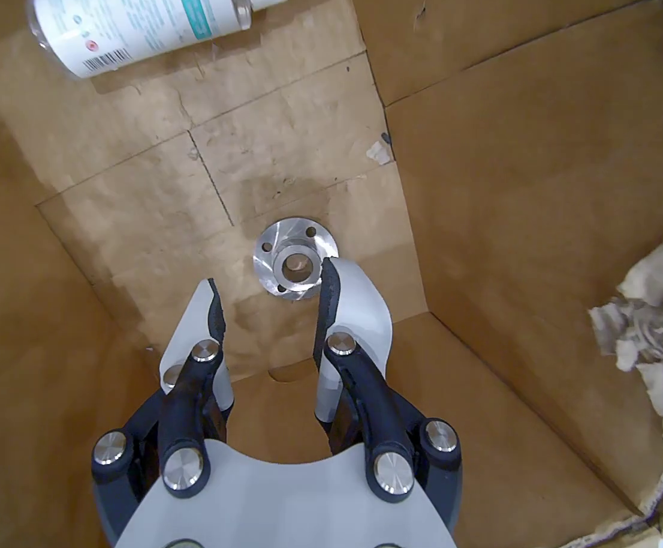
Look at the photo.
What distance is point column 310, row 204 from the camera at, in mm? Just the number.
185
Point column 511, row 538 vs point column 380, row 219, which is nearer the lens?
point column 511, row 538
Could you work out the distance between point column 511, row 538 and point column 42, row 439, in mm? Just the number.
200
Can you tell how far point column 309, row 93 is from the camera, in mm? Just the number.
163
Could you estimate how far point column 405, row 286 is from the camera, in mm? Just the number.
219
